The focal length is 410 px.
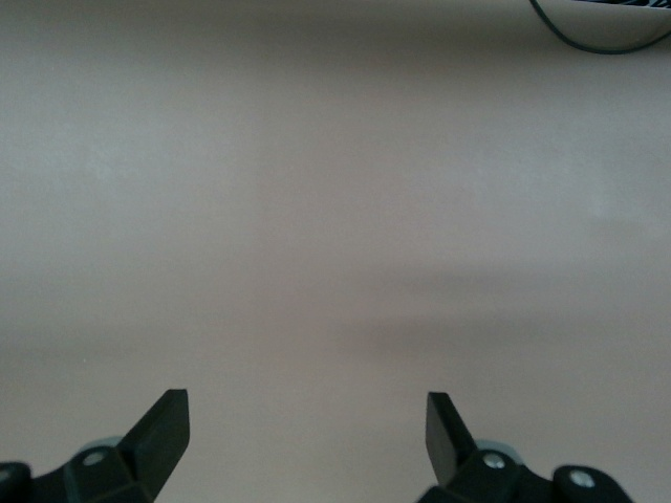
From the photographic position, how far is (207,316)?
0.539m

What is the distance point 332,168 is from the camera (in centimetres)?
53.2

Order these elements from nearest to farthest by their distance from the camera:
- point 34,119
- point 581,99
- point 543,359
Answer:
1. point 34,119
2. point 581,99
3. point 543,359

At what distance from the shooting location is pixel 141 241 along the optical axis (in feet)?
1.709

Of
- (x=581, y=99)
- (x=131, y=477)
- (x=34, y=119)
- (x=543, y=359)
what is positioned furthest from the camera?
(x=543, y=359)

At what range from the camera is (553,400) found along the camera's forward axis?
598 mm

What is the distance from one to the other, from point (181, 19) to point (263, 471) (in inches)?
23.94

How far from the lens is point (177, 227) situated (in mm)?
523

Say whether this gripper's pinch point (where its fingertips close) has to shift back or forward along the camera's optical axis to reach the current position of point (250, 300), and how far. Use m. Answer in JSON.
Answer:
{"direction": "forward", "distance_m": 0.378}

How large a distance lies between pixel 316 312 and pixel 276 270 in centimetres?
7.8

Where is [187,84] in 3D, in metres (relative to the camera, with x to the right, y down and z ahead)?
(-0.189, -0.211, 0.504)

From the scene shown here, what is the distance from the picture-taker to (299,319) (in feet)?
1.807

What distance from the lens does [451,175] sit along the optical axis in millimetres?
547

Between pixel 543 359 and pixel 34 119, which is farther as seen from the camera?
pixel 543 359

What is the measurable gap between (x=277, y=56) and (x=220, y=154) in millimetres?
143

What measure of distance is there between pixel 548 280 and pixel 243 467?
1.667ft

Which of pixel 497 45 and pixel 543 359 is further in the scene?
pixel 543 359

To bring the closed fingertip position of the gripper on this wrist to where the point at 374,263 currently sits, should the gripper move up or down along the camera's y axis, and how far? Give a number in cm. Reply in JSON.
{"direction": "up", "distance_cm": 4.6}

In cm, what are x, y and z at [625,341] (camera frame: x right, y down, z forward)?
(42.7, 13.1, 59.8)

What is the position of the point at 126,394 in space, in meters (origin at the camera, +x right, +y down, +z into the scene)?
(-0.285, 0.190, 0.542)

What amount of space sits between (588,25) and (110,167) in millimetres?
654

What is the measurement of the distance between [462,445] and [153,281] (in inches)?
19.62

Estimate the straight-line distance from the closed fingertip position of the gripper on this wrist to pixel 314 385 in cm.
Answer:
41.9

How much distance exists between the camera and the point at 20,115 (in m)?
0.491

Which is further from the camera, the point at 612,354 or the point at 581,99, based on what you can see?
the point at 612,354

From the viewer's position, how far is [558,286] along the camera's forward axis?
578 millimetres

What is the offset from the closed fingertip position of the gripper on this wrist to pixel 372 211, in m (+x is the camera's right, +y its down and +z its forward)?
(0.057, -0.116, 0.379)
